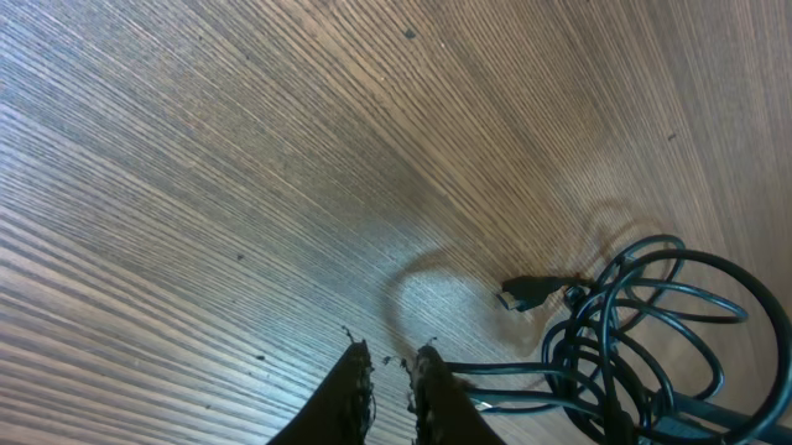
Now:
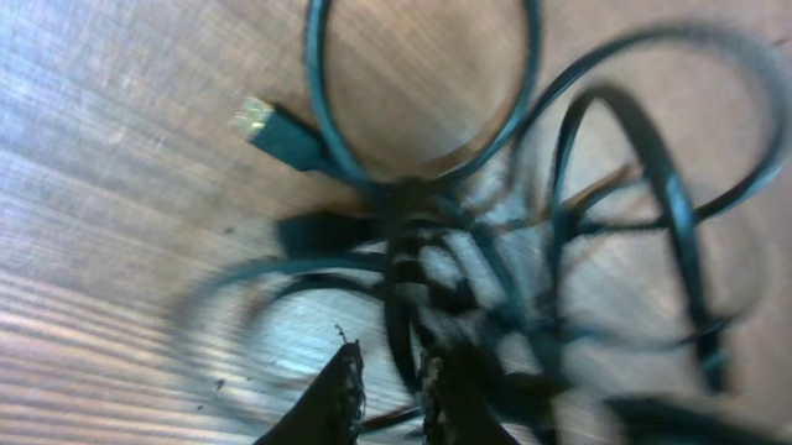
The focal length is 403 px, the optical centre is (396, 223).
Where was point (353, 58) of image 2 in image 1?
[361, 124]
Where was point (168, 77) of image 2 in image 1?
[235, 126]
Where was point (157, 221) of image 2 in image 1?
[206, 226]
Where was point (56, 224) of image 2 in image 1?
[136, 220]
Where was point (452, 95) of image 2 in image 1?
[428, 155]
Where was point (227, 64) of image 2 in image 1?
[275, 121]
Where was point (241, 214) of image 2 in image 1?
[267, 227]
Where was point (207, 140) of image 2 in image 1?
[253, 171]
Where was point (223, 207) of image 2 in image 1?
[255, 220]
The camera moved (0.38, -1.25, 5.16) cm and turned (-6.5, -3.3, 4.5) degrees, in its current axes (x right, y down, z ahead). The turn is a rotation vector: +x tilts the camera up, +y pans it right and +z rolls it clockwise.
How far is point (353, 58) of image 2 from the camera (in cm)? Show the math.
Same point in image 1: (361, 124)
Lens distortion: small
With the camera's turn undone = (361, 124) rotated by (6.5, 3.3, -4.5) degrees = (374, 77)
Shift in x = 374 - 353 = 21 px
Pixels from centre = 374 - 396 = -22 px
Depth = (focal length · move right - pixels from centre · move ahead) / shift = (403 · 0.38 - (-22) · 5.16) / 21 = (153.14 - (-113.52)) / 21 = 266.66 / 21 = 12.7 cm
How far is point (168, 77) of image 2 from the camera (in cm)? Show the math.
Same point in image 1: (235, 126)
Lens distortion: small
With the camera's turn undone = (235, 126) rotated by (6.5, 3.3, -4.5) degrees = (248, 91)
Shift in x = 248 - 168 = 80 px
Pixels from centre = 248 - 396 = -148 px
Depth = (focal length · move right - pixels from centre · move ahead) / shift = (403 · 0.38 - (-148) · 5.16) / 80 = (153.14 - (-763.68)) / 80 = 916.82 / 80 = 11.5 cm
